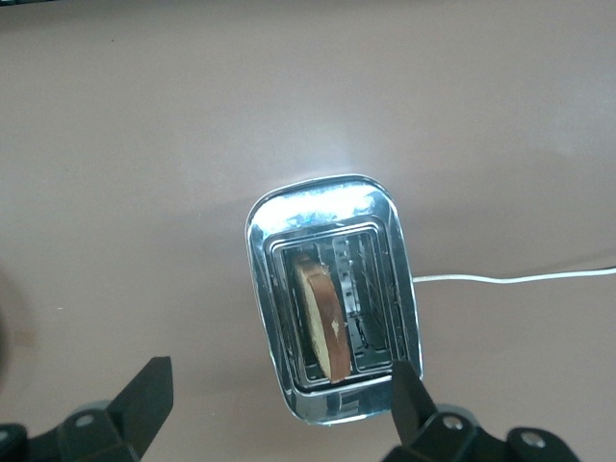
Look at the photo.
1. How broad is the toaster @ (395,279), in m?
0.153 m
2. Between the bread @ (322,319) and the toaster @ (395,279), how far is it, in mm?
93 mm
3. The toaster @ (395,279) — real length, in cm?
24.7 cm
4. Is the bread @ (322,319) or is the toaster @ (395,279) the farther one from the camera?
The toaster
